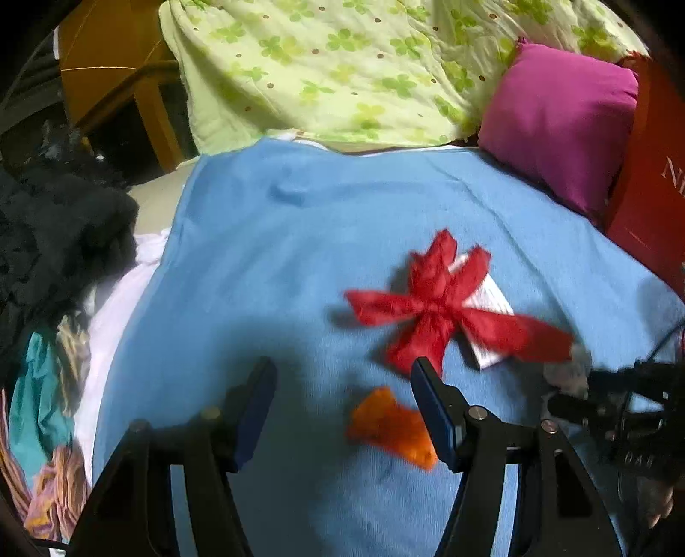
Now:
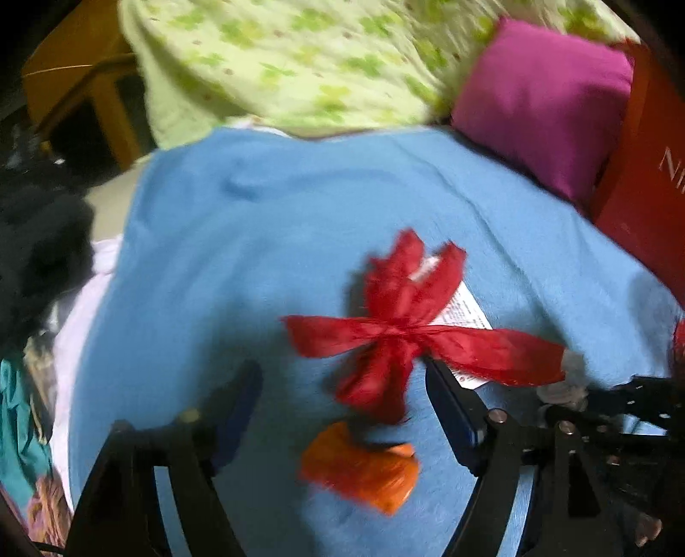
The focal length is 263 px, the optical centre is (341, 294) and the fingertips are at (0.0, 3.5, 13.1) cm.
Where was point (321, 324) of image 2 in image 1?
[376, 298]
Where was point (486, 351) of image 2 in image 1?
[507, 331]
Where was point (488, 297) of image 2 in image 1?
[509, 290]
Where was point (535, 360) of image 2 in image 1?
[548, 342]
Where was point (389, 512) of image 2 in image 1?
[427, 467]
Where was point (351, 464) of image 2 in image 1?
[395, 422]
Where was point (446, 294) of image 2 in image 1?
[476, 283]
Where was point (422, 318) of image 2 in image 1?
[456, 300]
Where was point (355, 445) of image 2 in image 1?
[400, 404]
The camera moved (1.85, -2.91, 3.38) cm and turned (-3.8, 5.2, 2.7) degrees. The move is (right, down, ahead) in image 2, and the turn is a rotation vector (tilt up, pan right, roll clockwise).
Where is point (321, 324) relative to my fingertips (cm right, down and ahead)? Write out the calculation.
In image 1: (376, 298)
Lens distortion: small
Without the rotation = (376, 298) rotated by (3.8, -5.2, -2.7) degrees = (352, 279)
Parallax in y = 279 - 324 = -45 px
Pixels from centre = 279 - 294 = -15 px
Depth = (focal length * move down - pixels from centre * move ahead) / parallax = (263 * (-2.91) - (-15) * 3.38) / (-45) = (-765.33 - (-50.7)) / (-45) = -714.63 / (-45) = 15.9 cm
Right of the camera = (x - centre x) * depth / focal length = (321 - 341) * 15.9 / 263 = -1.2 cm
Down from the camera = (y - centre y) * depth / focal length = (324 - 294) * 15.9 / 263 = 1.8 cm
From the fingertips = (right, down, depth) - fingertips = (-1.2, 1.8, 15.9) - (0.0, 3.5, 13.1) = (-1.2, -1.7, 2.8) cm
Would the fingertips close on that exact spot? no
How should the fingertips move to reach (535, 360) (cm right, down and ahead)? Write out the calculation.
In image 1: (548, 342)
Lens distortion: too large to triangulate
Depth: about 13.6 cm
Right of the camera: about 12.9 cm
Down from the camera: about 4.4 cm
From the fingertips = (right, down, depth) - fingertips = (12.9, 4.4, 13.6) - (0.0, 3.5, 13.1) = (12.9, 0.9, 0.5) cm
Would the fingertips close on that exact spot? no
